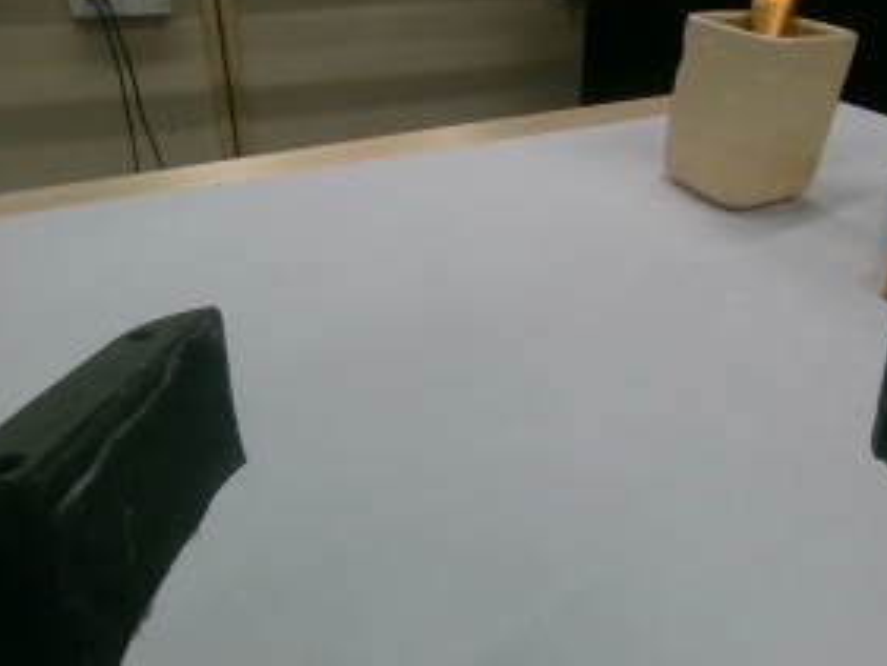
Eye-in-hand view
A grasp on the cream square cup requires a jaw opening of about 98 mm.
